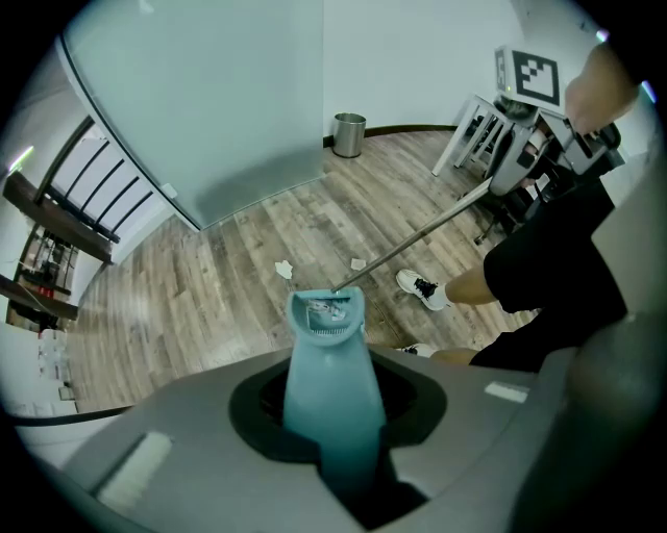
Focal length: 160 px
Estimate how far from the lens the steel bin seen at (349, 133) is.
~93.3 cm.
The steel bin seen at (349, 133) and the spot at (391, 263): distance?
~97.8 cm.
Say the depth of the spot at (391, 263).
~79.3 cm.
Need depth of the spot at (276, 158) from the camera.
~72.6 cm.
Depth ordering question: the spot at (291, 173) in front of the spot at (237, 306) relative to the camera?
No.
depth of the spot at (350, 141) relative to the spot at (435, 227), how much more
~74.8 cm.
